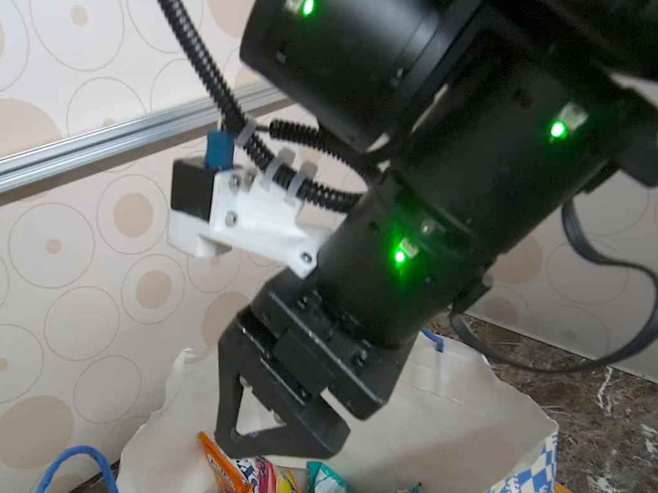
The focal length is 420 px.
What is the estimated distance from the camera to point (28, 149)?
432 millimetres

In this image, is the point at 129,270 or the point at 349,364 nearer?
the point at 349,364

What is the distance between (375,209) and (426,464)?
31.0 centimetres

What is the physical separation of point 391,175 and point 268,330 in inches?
2.99

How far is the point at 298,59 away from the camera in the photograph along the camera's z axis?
0.485 ft

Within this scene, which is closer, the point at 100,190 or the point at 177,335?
the point at 100,190

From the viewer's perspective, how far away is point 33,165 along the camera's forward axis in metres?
0.420

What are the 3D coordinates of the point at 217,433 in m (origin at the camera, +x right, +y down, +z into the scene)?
(-0.059, 0.094, 0.212)

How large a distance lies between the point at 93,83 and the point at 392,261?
1.538 feet

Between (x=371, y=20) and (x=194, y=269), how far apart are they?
55.5 centimetres

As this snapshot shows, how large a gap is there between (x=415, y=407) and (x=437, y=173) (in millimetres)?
277

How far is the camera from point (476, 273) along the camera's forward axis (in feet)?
0.571

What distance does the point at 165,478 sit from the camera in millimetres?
348

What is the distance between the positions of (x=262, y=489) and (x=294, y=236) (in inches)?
12.14

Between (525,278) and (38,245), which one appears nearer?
(38,245)

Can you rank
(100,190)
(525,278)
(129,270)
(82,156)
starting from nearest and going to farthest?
(82,156) < (100,190) < (129,270) < (525,278)

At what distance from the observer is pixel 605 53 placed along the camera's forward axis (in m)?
0.146

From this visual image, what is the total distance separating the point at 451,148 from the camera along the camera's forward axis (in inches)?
6.36

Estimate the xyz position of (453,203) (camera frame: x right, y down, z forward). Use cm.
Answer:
(4.1, -1.3, 16.3)

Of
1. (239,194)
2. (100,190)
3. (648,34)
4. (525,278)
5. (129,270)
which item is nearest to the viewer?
(648,34)

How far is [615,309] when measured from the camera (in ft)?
2.501

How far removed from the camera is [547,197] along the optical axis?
0.527 ft

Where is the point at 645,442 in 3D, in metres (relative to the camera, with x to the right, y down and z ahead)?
(0.372, 0.227, 0.594)
